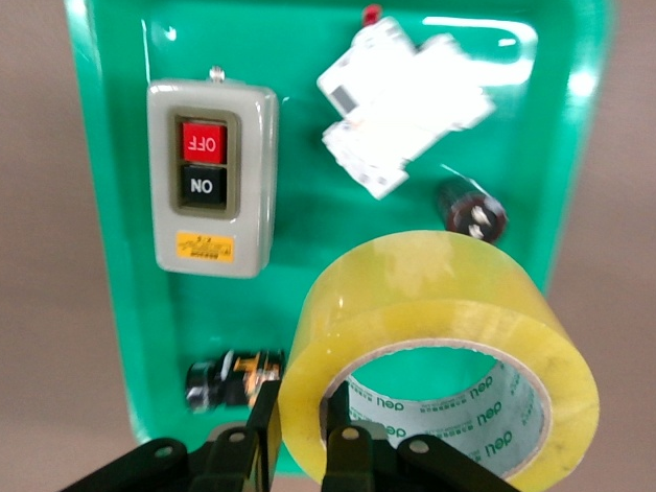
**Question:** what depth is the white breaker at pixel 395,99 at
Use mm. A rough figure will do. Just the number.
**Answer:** 199

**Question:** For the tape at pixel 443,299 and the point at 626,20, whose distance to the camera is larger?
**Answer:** point at 626,20

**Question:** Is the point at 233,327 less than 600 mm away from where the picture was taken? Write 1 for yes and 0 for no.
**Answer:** 1

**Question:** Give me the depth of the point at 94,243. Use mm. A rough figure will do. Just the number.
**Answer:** 272

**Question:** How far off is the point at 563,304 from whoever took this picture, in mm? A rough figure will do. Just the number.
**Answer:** 272

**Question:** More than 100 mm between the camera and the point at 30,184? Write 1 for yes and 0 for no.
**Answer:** 1

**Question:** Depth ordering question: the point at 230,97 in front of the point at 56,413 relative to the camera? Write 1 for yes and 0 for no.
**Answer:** 1

